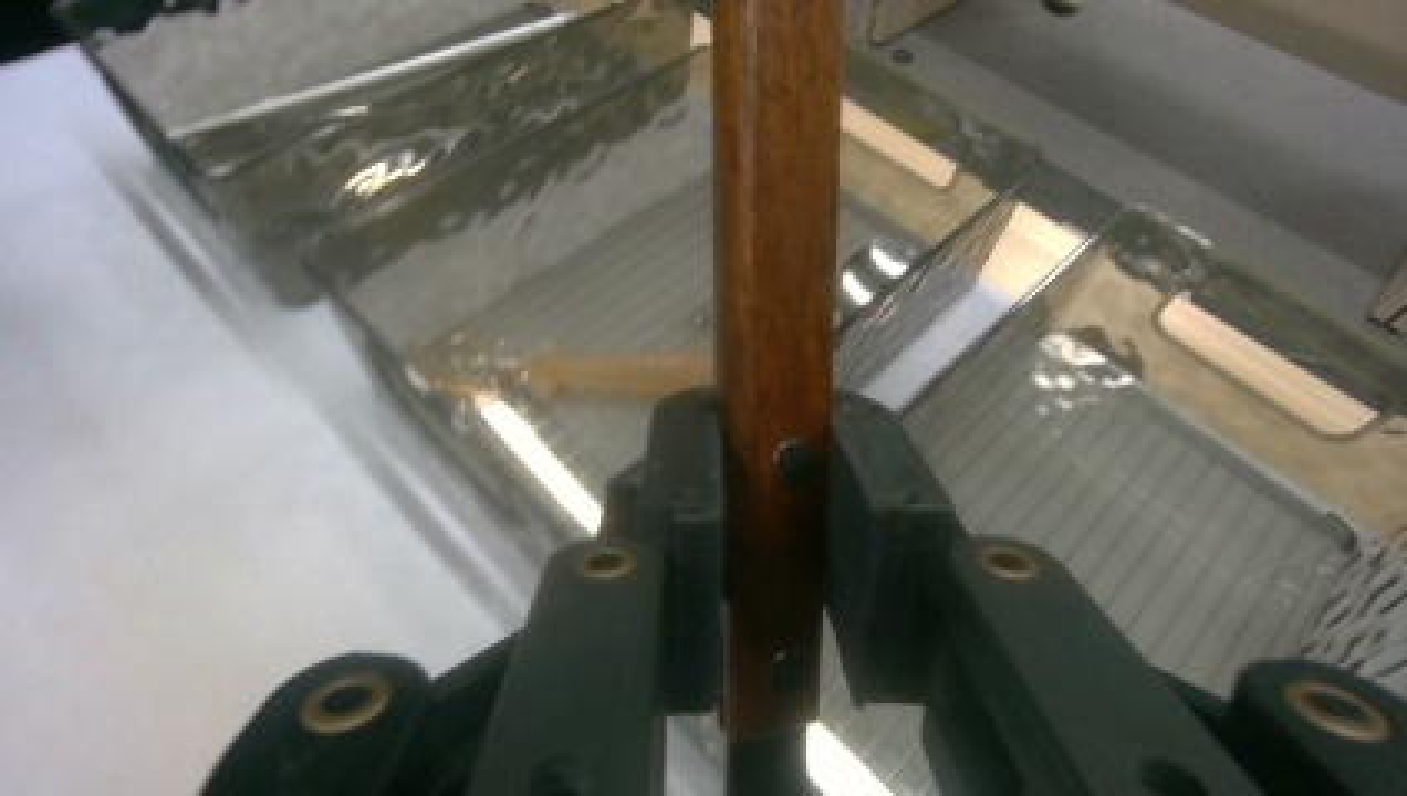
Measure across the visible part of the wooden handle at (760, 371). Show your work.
Physical size: about 1.2 cm
Opposite edges: (718, 371), (831, 371)
Size in pixels = 831 - 718 = 113 px
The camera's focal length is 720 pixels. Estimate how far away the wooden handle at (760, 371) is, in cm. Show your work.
Depth = focal length * physical size / size in pixels = 720 * 1.2 / 113 = 7.6 cm
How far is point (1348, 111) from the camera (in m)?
1.767
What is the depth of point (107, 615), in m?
0.248
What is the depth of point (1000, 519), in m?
0.291
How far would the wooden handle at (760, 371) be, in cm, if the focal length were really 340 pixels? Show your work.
Depth = focal length * physical size / size in pixels = 340 * 1.2 / 113 = 3.6 cm
